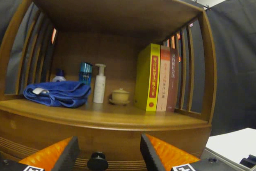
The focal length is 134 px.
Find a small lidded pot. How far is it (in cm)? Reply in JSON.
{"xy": [120, 96], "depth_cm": 53.8}
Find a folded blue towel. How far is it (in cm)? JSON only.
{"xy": [59, 94], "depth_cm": 35.2}
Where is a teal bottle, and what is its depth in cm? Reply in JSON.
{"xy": [85, 72], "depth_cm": 55.6}
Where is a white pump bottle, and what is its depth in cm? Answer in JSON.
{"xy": [99, 84], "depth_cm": 57.4}
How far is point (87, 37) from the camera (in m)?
0.634
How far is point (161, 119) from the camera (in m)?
0.318
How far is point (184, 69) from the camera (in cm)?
43.5
